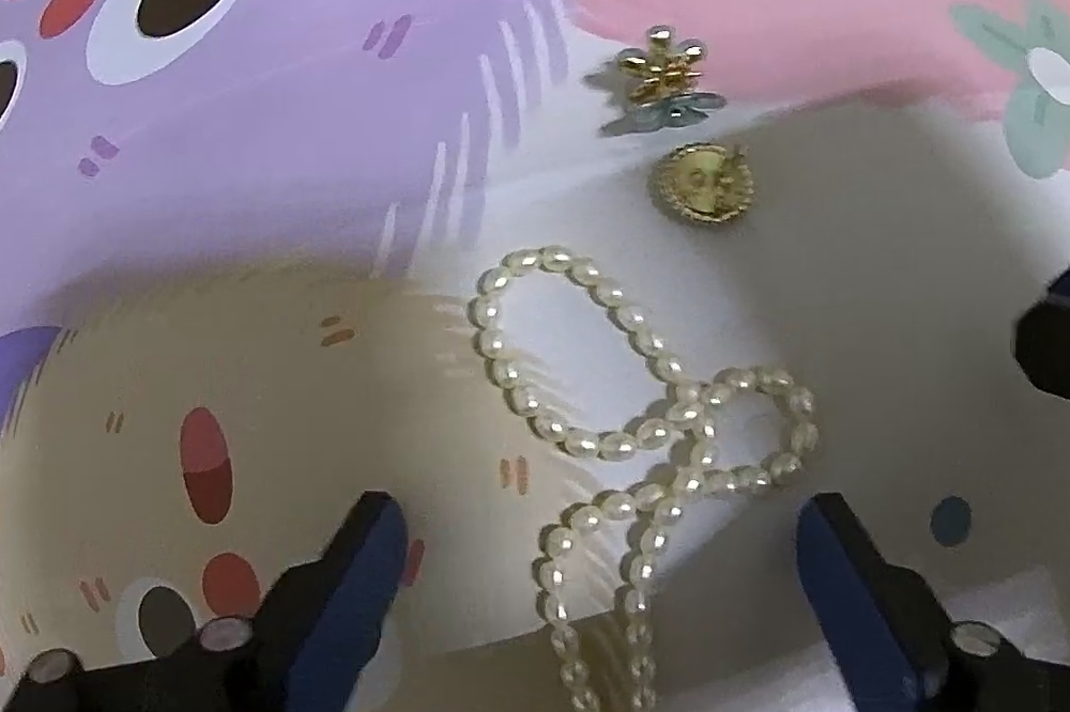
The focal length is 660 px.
To push the round gold brooch located at (702,185) off the nearer of the photo's left and right edges, which side of it do I poke, right or left?
(A) left (B) right
(A) left
Tapping the round gold brooch located at (702,185) on its right edge sends it which way, toward the centre or away from the centre of the image?
(A) toward the centre (B) away from the centre
(A) toward the centre
